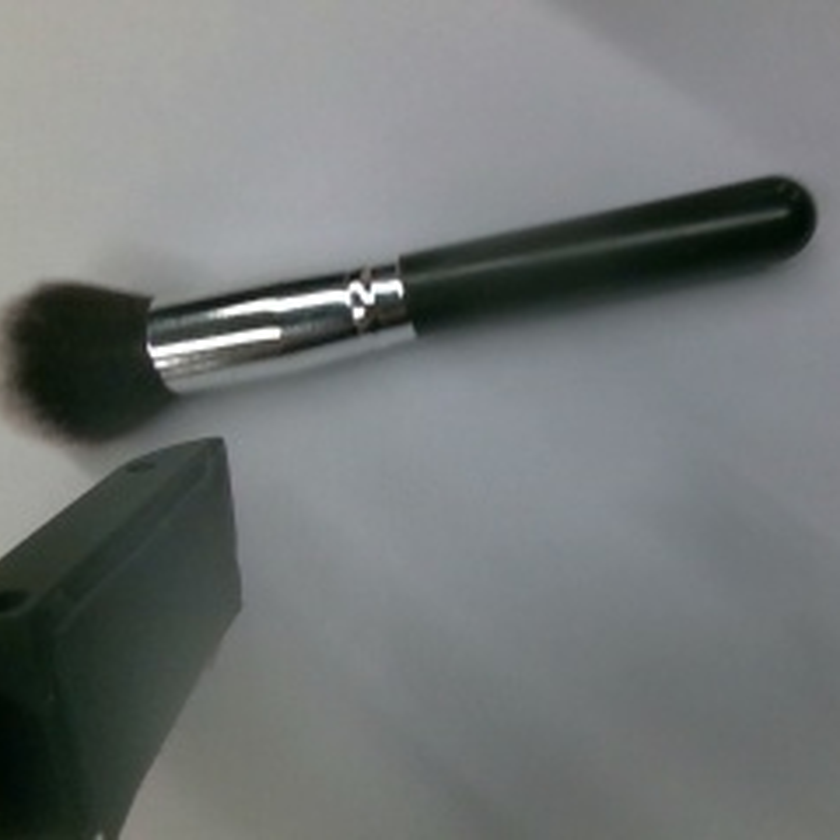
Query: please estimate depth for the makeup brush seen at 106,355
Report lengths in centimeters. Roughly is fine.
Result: Roughly 14 cm
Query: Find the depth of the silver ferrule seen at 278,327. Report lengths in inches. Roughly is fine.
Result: Roughly 6 in
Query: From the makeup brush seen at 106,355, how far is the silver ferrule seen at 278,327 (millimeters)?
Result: Roughly 32 mm
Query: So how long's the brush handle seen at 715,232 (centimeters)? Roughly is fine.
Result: Roughly 8 cm
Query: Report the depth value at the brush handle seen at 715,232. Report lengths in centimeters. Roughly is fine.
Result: Roughly 14 cm
